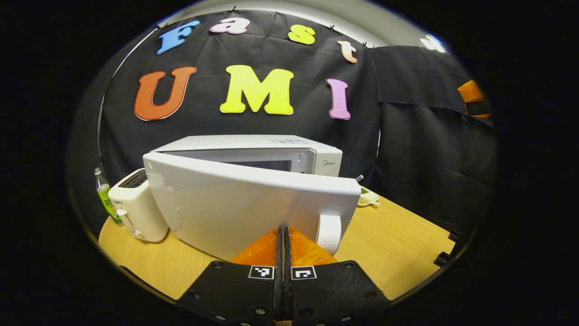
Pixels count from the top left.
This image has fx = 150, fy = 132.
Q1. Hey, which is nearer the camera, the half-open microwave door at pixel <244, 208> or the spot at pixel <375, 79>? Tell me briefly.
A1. The half-open microwave door at pixel <244, 208>, I think.

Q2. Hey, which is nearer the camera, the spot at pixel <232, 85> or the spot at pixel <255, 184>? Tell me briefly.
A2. The spot at pixel <255, 184>, I think.

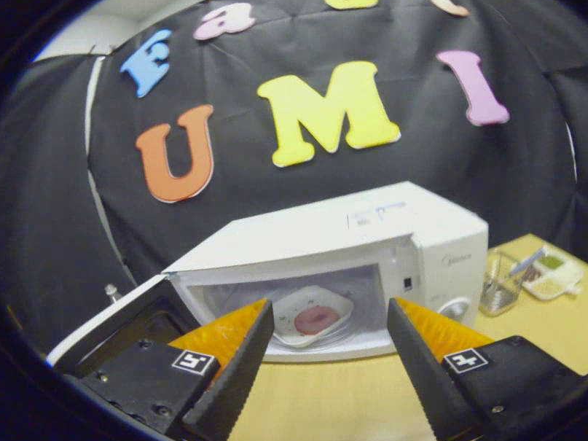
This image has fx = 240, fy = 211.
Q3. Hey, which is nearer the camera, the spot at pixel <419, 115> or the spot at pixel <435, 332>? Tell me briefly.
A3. The spot at pixel <435, 332>, I think.

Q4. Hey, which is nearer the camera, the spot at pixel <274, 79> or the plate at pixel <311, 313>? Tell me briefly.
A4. The plate at pixel <311, 313>, I think.

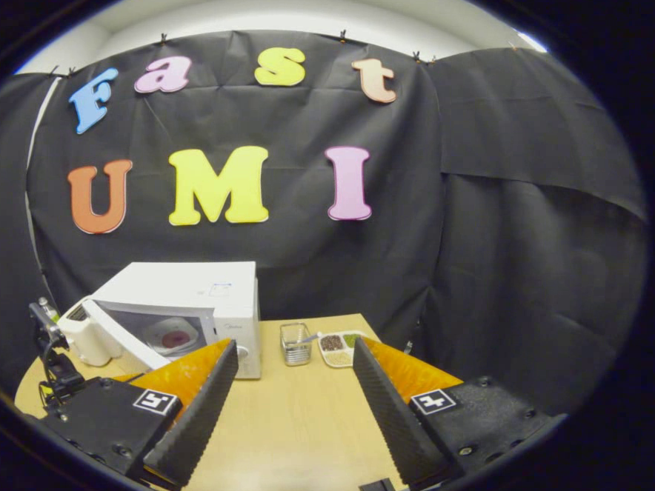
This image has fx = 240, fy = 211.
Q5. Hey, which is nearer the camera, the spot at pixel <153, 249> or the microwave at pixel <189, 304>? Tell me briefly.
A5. The microwave at pixel <189, 304>, I think.

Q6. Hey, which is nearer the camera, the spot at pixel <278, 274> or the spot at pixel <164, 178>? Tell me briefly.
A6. The spot at pixel <164, 178>, I think.

